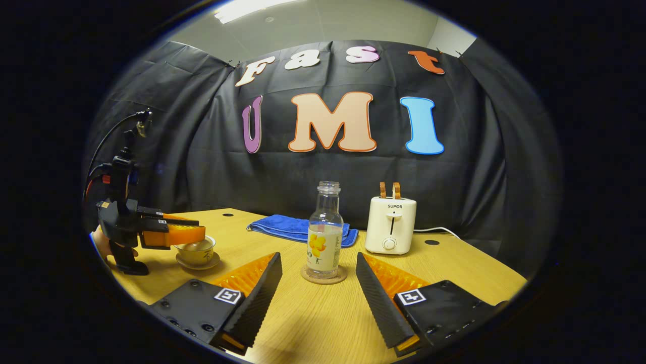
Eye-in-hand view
<question>Could you estimate how far the round coaster at <338, 278> is from the camera? (Unit: centimetres)</question>
<answer>approx. 24.0 cm</answer>
<question>Could you check if the white toaster at <389, 225> is closer to the camera than 80 cm?</question>
<answer>yes</answer>
<question>Please report the distance between the lens and the point at <412, 210>. (Unit: centimetres)</question>
<answer>approx. 32.4 cm</answer>
<question>What's the range from the camera to the teacup at <196, 251>? (Unit: centimetres)</question>
<answer>approx. 17.2 cm</answer>
